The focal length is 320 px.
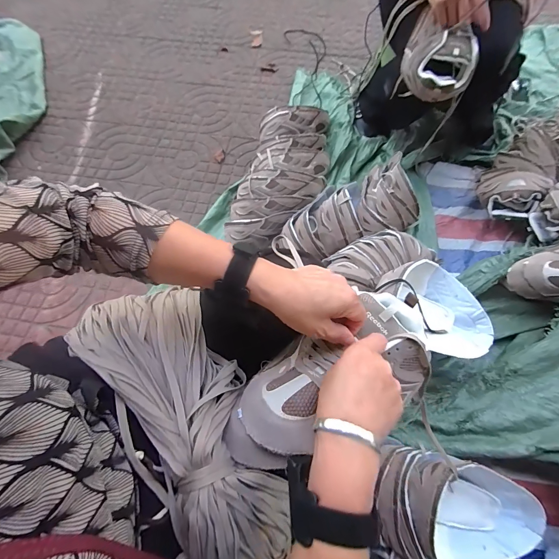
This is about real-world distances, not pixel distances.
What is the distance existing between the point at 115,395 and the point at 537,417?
2.505ft

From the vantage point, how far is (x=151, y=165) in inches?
44.13

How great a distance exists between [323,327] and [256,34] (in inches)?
59.25

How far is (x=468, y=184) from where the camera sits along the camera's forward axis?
1.013 meters

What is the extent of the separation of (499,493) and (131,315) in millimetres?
705

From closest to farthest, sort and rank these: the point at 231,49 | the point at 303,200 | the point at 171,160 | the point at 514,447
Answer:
the point at 514,447 < the point at 303,200 < the point at 171,160 < the point at 231,49

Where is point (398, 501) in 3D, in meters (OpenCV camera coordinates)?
(0.209, 0.386, 0.560)

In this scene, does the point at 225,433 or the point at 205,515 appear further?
the point at 225,433

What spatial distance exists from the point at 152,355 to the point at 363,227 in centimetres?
64.9

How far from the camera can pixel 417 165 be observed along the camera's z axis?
1.026 meters

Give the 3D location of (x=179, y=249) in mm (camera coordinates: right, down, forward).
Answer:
(-90, -28, 292)

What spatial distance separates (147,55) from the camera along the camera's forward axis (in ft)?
4.474

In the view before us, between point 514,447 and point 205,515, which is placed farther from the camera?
point 514,447

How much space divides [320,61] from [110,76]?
867mm

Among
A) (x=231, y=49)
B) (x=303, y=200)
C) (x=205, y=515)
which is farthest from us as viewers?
(x=231, y=49)

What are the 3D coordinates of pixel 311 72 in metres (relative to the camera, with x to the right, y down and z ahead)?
(0.127, -0.815, 1.232)

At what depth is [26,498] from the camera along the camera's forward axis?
7.52 inches

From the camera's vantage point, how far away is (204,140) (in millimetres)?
1158

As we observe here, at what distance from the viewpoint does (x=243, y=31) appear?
1366mm

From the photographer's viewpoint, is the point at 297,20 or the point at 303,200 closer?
the point at 303,200

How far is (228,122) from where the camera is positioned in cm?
118.1

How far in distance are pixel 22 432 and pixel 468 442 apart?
768mm

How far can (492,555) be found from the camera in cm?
56.2
